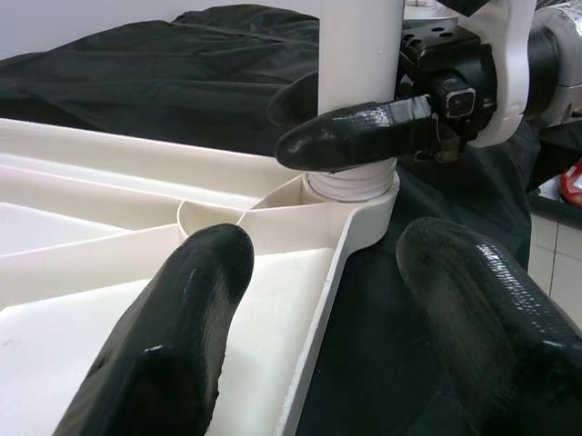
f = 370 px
Input: how much farther is point (24, 331) compared to point (229, 286)
Roughly is fine.
Output: ~3 inches.
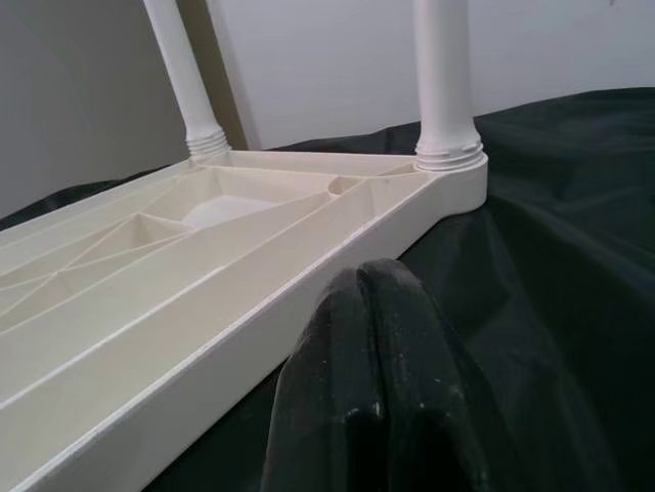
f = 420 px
Input: how much farther is point (517, 205) compared to point (32, 296)
Roughly is fine.
Output: ~2 inches.
